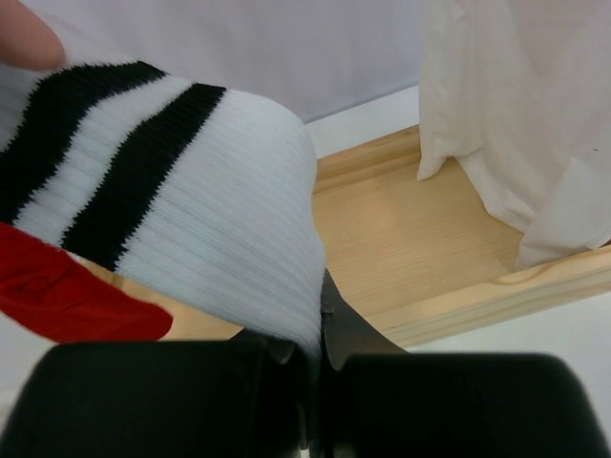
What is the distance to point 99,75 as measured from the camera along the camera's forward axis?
74 millimetres

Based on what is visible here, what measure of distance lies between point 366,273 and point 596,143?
0.749 ft

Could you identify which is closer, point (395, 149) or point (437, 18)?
point (437, 18)

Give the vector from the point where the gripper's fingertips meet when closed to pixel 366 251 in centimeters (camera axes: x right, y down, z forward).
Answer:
(6.1, 0.5, 26.4)

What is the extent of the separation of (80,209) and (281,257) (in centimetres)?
4.0

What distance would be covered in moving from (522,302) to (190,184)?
1.034 feet

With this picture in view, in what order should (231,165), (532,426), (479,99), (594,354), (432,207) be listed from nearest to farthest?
(532,426)
(231,165)
(594,354)
(479,99)
(432,207)

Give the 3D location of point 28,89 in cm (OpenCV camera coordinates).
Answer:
(-5.1, -2.6, 6.7)

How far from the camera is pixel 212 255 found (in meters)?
0.07

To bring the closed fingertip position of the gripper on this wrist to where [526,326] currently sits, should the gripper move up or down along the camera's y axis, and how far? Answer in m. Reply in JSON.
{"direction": "down", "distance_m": 0.065}

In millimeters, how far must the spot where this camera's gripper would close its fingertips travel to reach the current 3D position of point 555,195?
223

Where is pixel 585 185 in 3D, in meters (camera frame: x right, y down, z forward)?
(0.185, -0.030, 0.248)

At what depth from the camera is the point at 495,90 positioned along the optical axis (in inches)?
12.63

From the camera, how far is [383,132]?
1.758 feet

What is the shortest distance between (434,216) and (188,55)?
0.41 meters

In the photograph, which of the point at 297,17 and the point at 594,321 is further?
the point at 297,17

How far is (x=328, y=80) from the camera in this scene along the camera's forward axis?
0.59 meters

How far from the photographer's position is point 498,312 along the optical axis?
1.027 ft

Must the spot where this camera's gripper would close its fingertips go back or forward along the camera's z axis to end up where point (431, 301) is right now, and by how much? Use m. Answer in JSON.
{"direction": "forward", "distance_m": 0.157}

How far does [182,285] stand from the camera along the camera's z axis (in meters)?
0.07

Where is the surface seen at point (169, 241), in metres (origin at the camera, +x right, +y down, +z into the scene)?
(-0.027, 0.002, 0.070)

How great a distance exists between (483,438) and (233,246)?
0.06m

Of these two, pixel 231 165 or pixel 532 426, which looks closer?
pixel 532 426

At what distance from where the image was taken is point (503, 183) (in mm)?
377

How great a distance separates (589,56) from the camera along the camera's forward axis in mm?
220

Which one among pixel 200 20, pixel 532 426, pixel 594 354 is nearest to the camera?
pixel 532 426
